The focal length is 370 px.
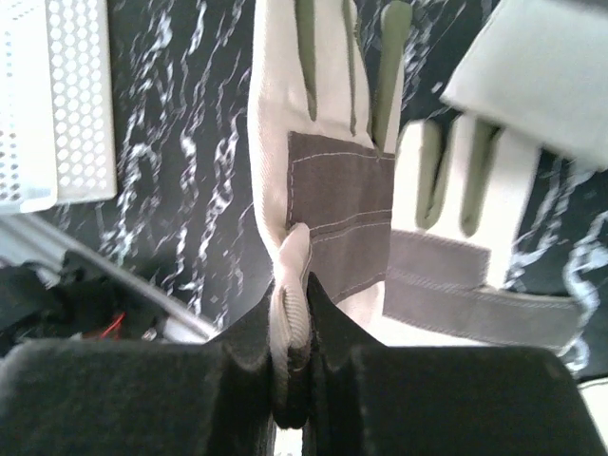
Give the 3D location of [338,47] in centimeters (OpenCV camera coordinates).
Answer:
(1.2, -6.5, 13.2)

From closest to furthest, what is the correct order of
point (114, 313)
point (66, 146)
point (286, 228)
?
point (286, 228) < point (66, 146) < point (114, 313)

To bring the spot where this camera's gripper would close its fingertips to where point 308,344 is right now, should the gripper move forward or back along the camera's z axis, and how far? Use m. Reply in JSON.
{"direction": "back", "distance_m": 0.070}

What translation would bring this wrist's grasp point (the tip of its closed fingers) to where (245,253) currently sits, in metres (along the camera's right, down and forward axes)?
(-0.059, 0.002, 0.241)

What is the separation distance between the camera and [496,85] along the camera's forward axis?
271mm

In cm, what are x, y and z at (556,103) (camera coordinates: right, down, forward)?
(17.4, -8.9, 25.4)

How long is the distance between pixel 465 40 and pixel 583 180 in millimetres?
138

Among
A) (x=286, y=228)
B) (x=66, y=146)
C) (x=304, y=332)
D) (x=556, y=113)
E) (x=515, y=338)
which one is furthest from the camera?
(x=66, y=146)

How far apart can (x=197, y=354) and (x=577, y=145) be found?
299 millimetres

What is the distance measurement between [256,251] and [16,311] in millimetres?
235

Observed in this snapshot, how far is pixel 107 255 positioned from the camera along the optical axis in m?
0.489

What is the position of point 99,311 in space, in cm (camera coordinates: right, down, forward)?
(-24.5, 9.4, 44.2)

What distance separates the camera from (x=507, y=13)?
0.871 feet

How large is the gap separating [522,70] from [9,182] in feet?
1.871

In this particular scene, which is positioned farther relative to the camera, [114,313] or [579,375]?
[114,313]

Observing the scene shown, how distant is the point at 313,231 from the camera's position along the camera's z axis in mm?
141

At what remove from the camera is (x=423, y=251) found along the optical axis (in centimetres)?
30.4

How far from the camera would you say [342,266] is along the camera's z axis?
0.540 ft

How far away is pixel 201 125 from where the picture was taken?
0.411 metres

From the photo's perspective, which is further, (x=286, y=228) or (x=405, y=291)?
(x=405, y=291)

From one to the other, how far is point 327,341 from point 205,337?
0.372m

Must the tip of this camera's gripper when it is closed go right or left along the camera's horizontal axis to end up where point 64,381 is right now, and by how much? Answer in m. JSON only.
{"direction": "left", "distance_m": 0.018}

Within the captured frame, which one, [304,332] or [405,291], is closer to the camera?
[304,332]

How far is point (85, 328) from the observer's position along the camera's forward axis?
1.408 feet

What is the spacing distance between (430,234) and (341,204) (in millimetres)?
164

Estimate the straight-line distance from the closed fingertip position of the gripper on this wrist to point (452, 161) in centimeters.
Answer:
19.2

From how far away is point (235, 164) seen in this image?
1.287 feet
